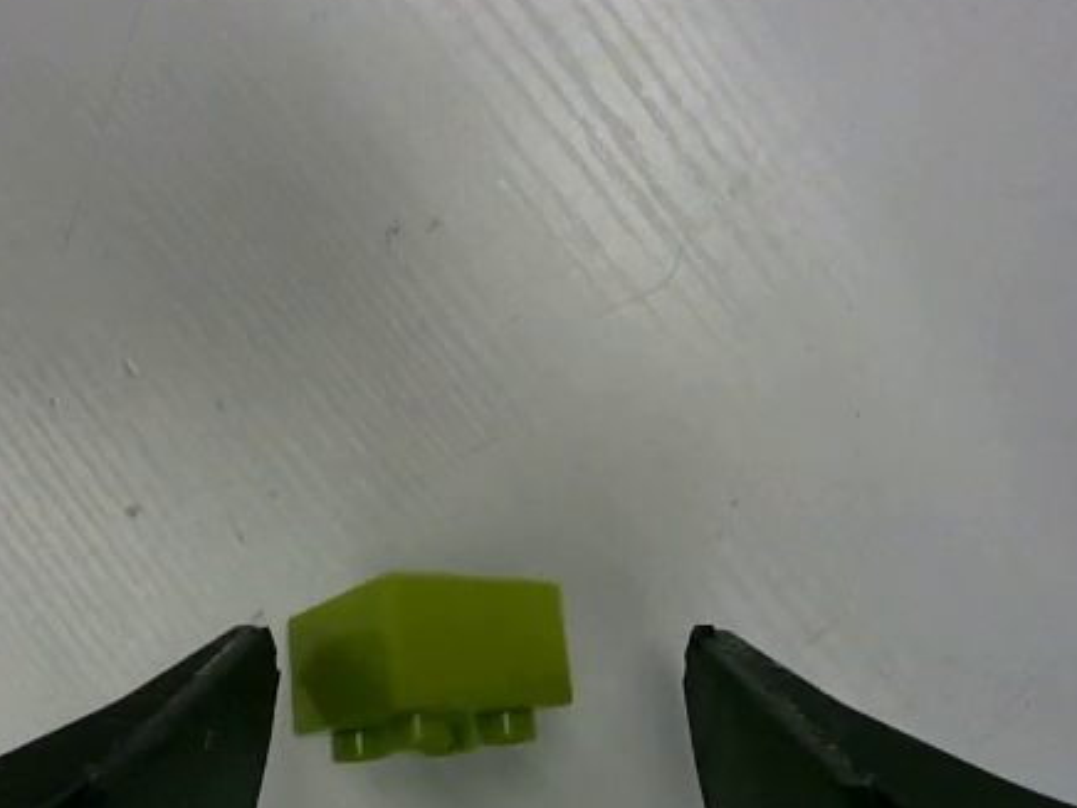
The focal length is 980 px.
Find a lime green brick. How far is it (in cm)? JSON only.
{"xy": [438, 663], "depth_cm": 14.4}
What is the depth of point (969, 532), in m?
0.170
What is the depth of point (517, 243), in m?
0.169
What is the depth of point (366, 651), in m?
0.147
